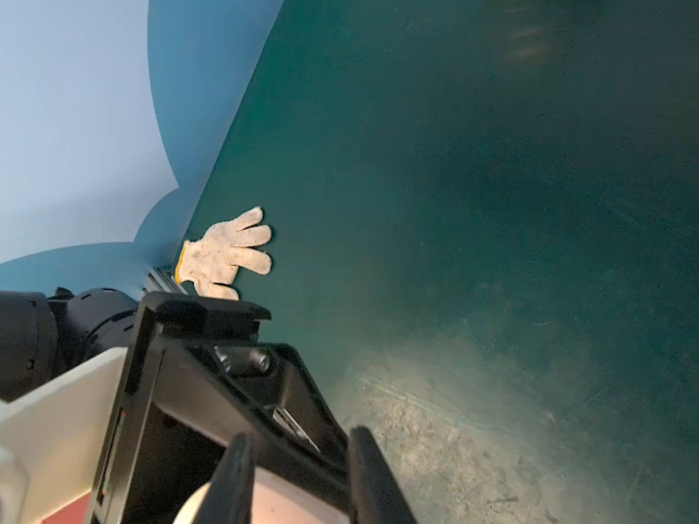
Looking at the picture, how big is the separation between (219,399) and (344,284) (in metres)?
0.379

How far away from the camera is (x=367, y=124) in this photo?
0.511 metres

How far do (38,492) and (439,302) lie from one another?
1.231 feet

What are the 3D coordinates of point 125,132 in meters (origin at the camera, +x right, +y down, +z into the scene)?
(-0.372, -0.201, 0.574)

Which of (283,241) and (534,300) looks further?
(283,241)

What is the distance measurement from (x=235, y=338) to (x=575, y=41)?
0.427 m

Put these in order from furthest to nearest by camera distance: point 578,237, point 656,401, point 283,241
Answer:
1. point 283,241
2. point 578,237
3. point 656,401

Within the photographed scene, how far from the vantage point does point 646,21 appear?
14.75 inches

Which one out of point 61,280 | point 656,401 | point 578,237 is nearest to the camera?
point 656,401

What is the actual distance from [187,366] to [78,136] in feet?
1.902

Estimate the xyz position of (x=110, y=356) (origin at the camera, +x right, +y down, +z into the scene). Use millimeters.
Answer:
(-95, 35, 142)

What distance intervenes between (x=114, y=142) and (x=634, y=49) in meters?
0.669

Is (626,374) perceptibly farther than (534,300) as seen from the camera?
No

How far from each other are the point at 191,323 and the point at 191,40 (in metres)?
0.601

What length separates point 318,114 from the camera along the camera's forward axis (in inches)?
21.99

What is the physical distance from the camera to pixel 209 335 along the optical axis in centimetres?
15.9

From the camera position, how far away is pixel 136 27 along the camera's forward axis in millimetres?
518

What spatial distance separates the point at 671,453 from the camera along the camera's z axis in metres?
0.339

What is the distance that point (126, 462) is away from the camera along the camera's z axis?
0.440 feet

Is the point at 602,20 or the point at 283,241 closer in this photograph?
the point at 602,20

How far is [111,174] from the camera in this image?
58.8 centimetres

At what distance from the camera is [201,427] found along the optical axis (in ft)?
0.406

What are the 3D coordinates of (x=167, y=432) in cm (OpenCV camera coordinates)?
(-6.9, 6.0, 14.0)
